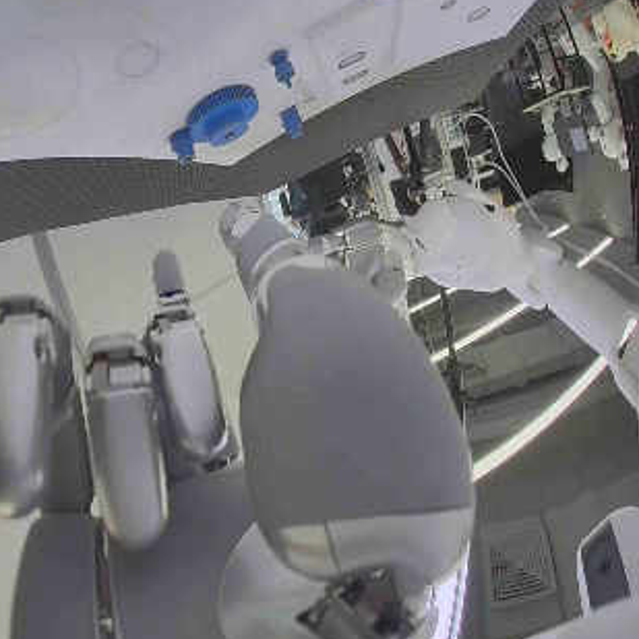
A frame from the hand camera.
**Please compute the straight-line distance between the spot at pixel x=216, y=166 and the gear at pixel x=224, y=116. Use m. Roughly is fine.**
0.17m

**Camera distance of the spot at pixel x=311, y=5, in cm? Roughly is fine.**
12cm

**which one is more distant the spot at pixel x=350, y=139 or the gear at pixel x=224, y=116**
the spot at pixel x=350, y=139

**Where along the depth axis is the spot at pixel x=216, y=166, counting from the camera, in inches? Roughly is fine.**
13in

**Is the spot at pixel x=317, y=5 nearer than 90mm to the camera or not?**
no

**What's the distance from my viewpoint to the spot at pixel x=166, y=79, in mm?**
124mm

